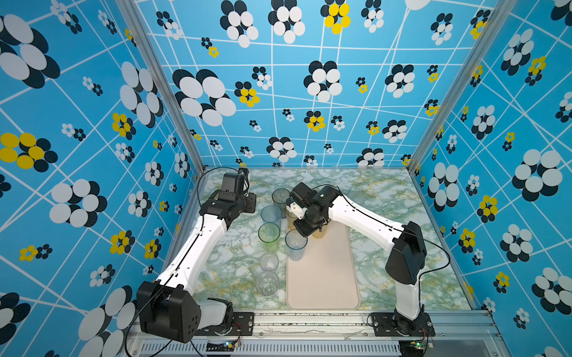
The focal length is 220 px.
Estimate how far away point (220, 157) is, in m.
1.222
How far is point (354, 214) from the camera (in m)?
0.551
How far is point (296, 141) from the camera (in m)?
1.144
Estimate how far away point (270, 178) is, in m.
1.187
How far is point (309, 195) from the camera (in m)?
0.665
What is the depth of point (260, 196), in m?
1.107
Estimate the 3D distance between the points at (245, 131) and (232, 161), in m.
0.215
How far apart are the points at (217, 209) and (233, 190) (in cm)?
7.6
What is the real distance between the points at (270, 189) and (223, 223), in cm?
60.9
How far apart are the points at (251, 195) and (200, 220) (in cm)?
22.8
